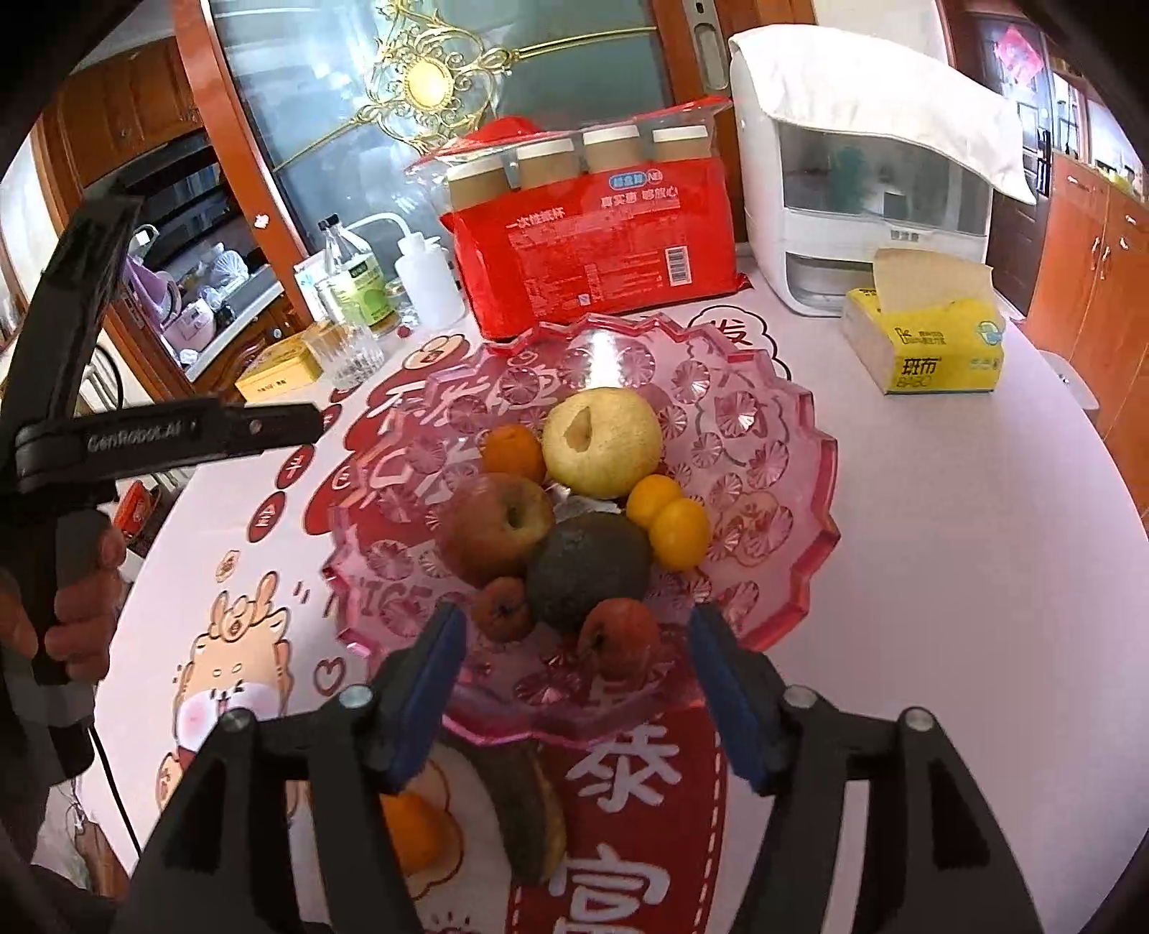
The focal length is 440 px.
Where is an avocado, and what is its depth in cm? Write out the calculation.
Pixel: (592, 559)
Edges: (528, 600), (646, 535)
Apparent size = sqrt((646 - 528)^2 + (600 - 535)^2) = 135 px
Actual size ≈ 6.1 cm
Distance from the camera = focal length * actual size / apparent size = 440 * 6.1 / 135 = 19.9 cm
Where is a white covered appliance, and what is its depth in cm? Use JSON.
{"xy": [827, 179], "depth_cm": 25.2}
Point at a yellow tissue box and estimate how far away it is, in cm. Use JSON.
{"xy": [285, 368], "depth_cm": 51.4}
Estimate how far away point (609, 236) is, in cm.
36.0
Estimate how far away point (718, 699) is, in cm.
8.8
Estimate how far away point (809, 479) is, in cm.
18.3
